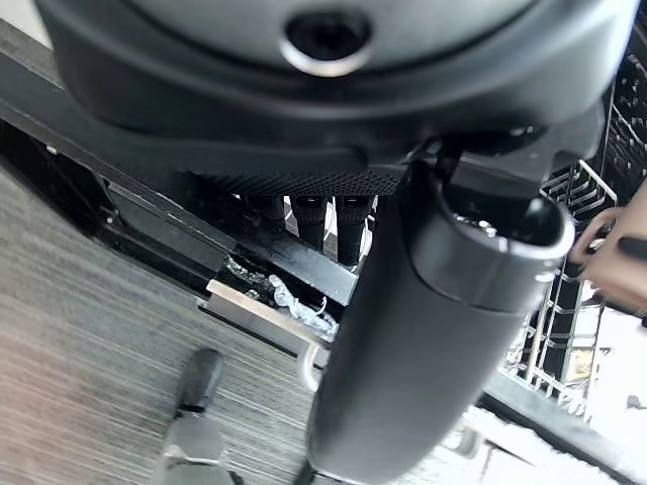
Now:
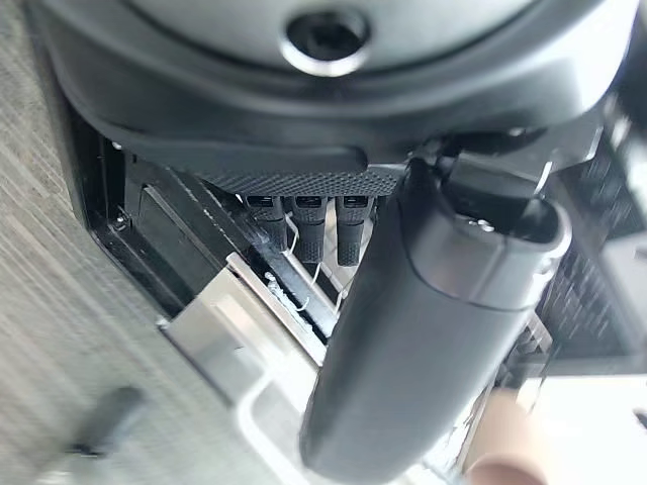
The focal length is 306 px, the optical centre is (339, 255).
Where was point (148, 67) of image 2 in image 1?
on the gripper
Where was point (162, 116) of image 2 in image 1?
on the gripper
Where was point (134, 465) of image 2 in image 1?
[233, 406]
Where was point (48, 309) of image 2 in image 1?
[102, 306]
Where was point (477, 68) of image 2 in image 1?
on the gripper
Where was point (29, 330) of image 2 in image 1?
[95, 328]
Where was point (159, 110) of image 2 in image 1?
on the gripper
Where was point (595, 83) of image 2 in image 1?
on the gripper
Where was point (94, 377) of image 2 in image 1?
[169, 349]
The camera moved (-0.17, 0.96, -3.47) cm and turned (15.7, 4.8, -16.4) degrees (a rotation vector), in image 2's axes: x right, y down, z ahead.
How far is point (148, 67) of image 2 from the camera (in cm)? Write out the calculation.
In image 1: it moves with the camera, so can't triangulate
Estimated depth ≈ 4.8 cm
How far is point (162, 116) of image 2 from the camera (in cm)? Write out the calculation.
In image 1: it moves with the camera, so can't triangulate
Estimated depth ≈ 5.3 cm
